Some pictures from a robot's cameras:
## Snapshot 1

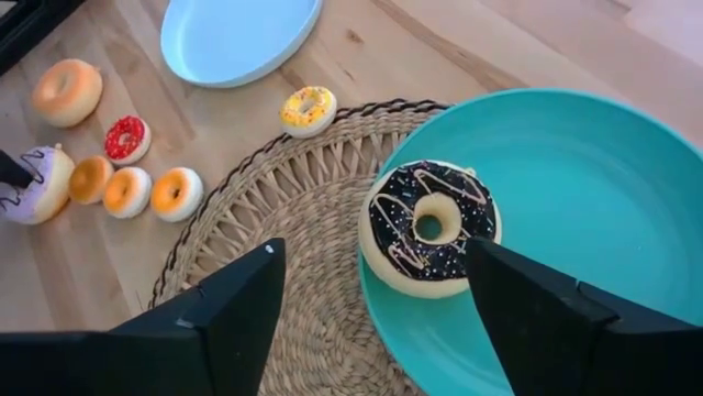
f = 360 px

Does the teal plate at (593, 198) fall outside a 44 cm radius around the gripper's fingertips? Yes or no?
No
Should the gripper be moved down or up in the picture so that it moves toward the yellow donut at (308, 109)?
up
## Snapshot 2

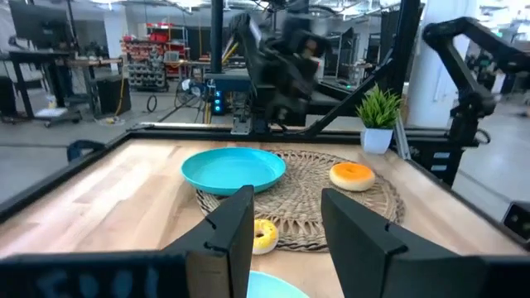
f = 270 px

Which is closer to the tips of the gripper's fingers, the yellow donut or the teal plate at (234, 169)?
yellow donut
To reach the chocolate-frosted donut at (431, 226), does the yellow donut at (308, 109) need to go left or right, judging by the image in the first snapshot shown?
right
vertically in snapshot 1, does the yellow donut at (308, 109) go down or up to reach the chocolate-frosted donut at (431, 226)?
down
